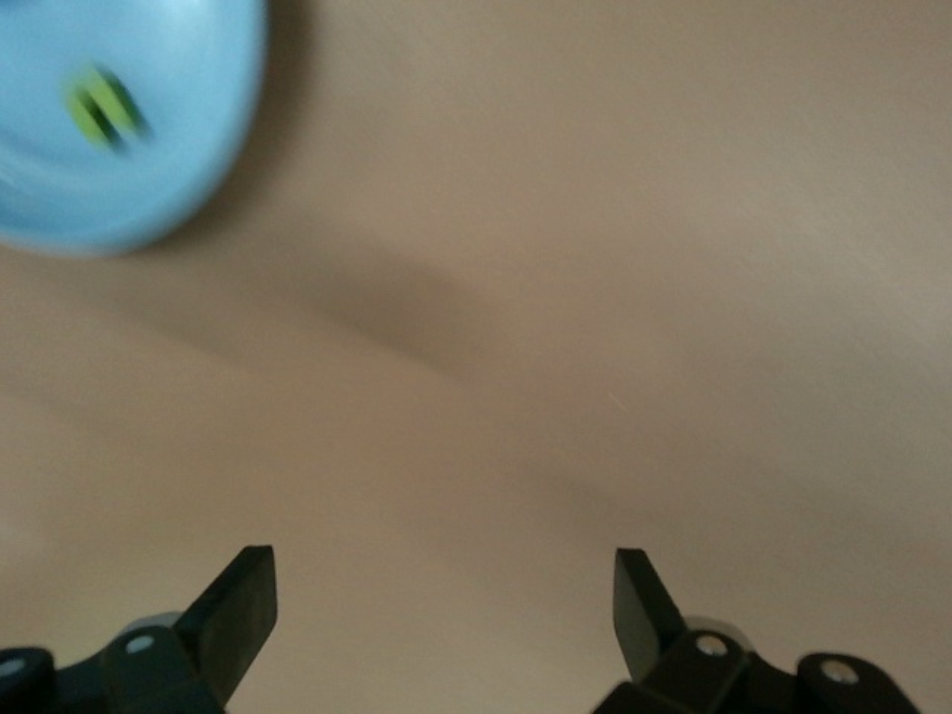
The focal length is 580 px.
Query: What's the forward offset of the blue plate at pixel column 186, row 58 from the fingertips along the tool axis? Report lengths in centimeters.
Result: About 8.0 centimeters, forward only.
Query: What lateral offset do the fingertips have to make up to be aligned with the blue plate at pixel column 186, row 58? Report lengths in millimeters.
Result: Estimate: 108 millimeters left.
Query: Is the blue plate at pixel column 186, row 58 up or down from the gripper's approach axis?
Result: Move the gripper up.
